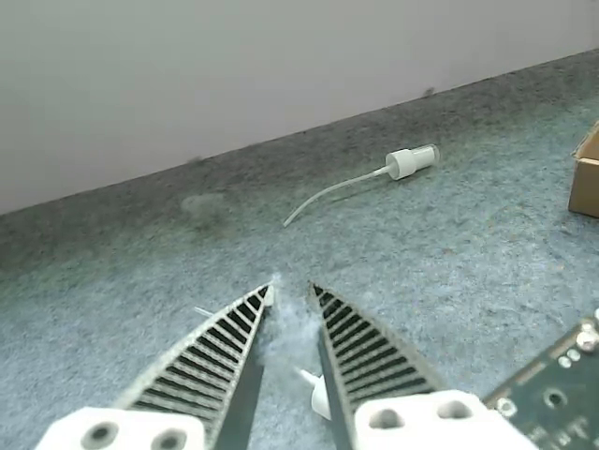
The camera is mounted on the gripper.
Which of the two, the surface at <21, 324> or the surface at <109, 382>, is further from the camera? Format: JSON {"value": "surface at <21, 324>"}
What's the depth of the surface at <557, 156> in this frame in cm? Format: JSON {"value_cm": 34}
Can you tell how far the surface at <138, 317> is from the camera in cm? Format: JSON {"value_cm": 29}
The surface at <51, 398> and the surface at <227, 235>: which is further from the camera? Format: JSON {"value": "surface at <227, 235>"}
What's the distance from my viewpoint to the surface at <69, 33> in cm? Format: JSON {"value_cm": 37}
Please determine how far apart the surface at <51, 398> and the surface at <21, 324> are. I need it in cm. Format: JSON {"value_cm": 9}
